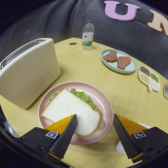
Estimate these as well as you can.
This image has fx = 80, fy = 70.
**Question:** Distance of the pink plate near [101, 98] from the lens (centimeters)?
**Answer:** 21.4

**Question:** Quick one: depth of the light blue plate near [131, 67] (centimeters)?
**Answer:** 34.1

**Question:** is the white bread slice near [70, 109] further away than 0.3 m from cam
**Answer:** Nope

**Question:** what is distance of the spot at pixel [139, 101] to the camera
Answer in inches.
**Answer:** 9.2

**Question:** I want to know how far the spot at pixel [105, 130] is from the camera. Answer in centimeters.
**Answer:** 15.5

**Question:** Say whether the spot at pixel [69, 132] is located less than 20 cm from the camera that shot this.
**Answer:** Yep

